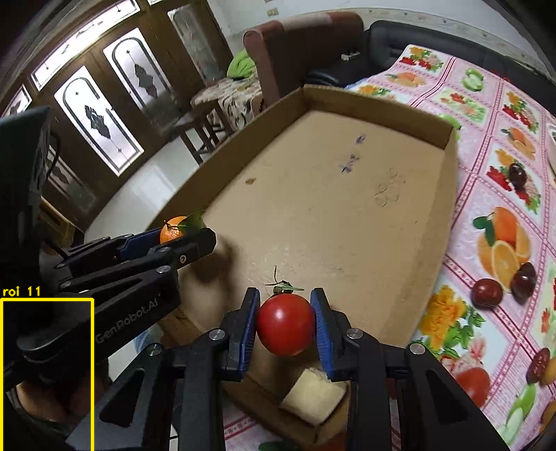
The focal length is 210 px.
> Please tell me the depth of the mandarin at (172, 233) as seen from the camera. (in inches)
5.4 inches
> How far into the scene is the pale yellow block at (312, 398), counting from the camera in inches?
3.5 inches
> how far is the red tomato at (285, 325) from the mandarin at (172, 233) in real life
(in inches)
3.9 inches
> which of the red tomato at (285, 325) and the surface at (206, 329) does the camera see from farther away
the surface at (206, 329)
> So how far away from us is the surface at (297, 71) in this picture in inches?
39.7 inches
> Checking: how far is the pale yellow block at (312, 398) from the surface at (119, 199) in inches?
117.3 inches
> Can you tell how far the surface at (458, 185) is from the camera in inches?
6.2 inches
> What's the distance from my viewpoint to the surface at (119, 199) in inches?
82.9 inches
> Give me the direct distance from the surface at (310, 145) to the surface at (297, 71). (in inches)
47.4 inches
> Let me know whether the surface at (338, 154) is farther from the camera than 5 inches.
yes
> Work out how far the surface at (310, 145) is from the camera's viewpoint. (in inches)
8.6 inches
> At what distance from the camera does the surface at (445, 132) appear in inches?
6.4 inches
